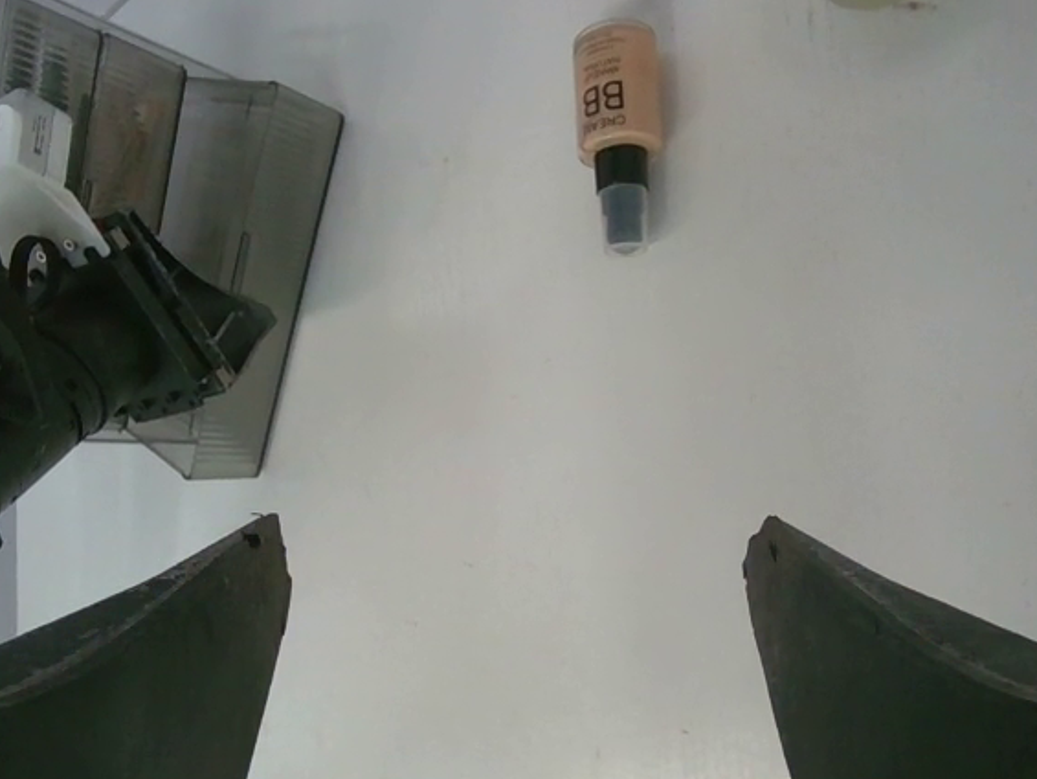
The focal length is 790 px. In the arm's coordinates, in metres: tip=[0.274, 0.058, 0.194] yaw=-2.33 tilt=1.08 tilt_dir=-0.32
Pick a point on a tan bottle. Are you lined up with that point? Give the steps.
Tan bottle: at (613, 48)
Where the gripper would land, going straight down: (838, 496)
Gap right in the picture: about -0.078 m
Gap up in the picture: about 0.184 m
Picture right, in the arm's axes = (cos(yaw), sin(yaw)) = (cos(-2.33), sin(-2.33)) = (-0.688, -0.725)
Picture up, in the arm's axes = (-sin(yaw), cos(yaw)) = (0.725, -0.688)
Move = gap right * picture right + gap up * picture up = -0.078 * (-0.688, -0.725) + 0.184 * (0.725, -0.688) = (0.187, -0.070) m
New position = tip + move = (0.274, 0.058) + (0.187, -0.070) = (0.461, -0.012) m
Distance to move = sqrt(0.187^2 + (-0.070)^2) = 0.200 m
Lined up (within 0.02 m)? 0.200 >= 0.02, so no
